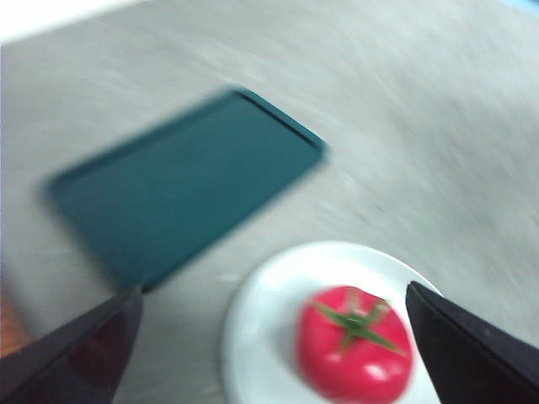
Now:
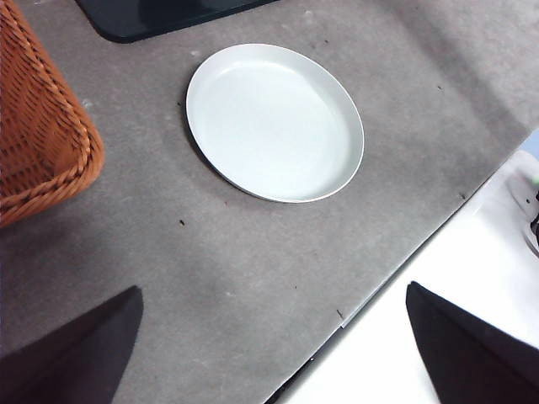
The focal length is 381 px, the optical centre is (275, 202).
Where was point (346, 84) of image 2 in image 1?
[419, 258]
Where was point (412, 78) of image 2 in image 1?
[498, 222]
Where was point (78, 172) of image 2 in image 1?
out of view
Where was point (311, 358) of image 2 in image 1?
out of view
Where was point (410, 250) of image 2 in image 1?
out of view
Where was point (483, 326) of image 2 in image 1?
on the gripper
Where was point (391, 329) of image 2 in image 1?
out of view
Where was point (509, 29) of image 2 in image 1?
out of view
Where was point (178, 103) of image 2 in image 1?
[217, 359]
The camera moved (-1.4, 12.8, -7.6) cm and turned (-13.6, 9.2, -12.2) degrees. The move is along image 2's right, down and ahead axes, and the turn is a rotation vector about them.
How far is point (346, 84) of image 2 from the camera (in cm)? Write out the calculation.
Match in image 1: (419, 258)
Lens distortion: small
Without the rotation = (419, 258) rotated by (13.6, -9.2, 12.2) degrees = (347, 188)
Shift in y = 188 - 84 = 104 px
Pixels from centre = 188 - 202 = -14 px
Depth = (focal length · move down - pixels from centre · move ahead) / shift = (381 · 12.8 - (-14) · (-7.6)) / 104 = (4876.8 - 106.4) / 104 = 4770.4 / 104 = 45.9 cm
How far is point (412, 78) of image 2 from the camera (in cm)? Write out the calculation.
Match in image 1: (498, 222)
Lens distortion: small
Without the rotation = (498, 222) rotated by (13.6, -9.2, 12.2) degrees = (424, 171)
Shift in y = 171 - 78 = 93 px
Pixels from centre = 171 - 202 = -31 px
Depth = (focal length · move down - pixels from centre · move ahead) / shift = (381 · 12.8 - (-31) · (-7.6)) / 93 = (4876.8 - 235.6) / 93 = 4641.2 / 93 = 49.9 cm
